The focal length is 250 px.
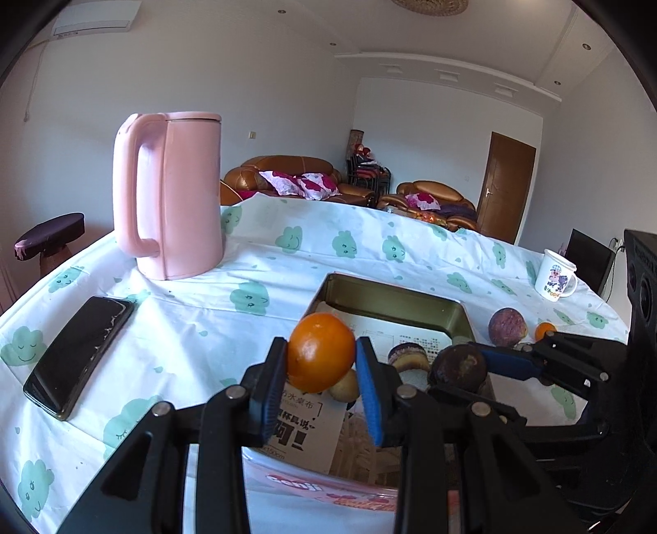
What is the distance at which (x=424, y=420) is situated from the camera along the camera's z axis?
0.202ft

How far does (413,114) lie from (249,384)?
15.976ft

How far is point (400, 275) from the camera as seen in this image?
14.82 inches

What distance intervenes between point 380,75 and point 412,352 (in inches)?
202.73

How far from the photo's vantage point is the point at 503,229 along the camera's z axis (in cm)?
342.9

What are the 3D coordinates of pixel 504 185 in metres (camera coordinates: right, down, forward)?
(3.092, -1.620, 3.171)

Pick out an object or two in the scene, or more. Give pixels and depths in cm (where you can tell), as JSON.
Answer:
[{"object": "tin tray", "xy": [394, 290], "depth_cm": 24.9}, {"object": "pink kettle", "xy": [173, 193], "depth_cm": 24.5}, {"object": "phone", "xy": [80, 355]}]

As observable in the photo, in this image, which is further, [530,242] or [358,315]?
[530,242]

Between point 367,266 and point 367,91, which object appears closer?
point 367,266

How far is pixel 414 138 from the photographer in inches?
145.81

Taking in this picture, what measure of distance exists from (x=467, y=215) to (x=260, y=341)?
3.791m

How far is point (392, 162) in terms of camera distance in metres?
4.060

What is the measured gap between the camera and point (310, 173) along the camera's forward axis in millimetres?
3009

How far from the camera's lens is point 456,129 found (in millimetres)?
3262

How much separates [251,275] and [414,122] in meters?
4.657

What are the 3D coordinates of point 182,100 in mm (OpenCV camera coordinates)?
(-1270, -1653, 1586)

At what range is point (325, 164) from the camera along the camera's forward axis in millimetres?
3427

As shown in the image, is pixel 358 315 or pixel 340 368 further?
pixel 358 315
